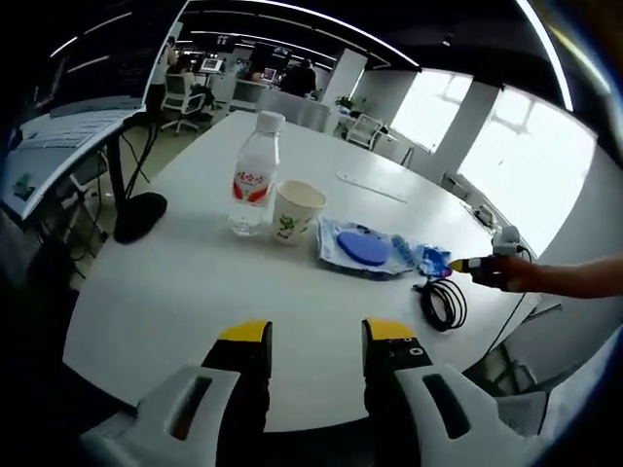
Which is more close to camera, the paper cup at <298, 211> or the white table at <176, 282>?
the white table
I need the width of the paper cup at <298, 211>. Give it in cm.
about 6.2 centimeters
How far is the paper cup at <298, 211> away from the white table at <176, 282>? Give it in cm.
about 17.9 centimeters
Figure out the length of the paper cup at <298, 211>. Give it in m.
about 0.096 meters
